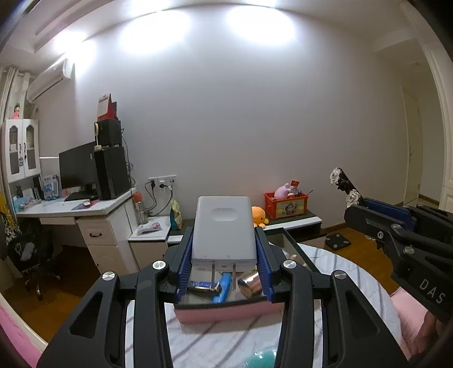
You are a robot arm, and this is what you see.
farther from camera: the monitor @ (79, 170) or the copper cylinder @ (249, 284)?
The monitor

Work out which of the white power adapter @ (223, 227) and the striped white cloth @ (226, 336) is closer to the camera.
The white power adapter

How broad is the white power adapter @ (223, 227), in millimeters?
37 millimeters

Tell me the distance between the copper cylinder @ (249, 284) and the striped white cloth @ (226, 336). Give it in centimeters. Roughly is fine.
11 centimeters

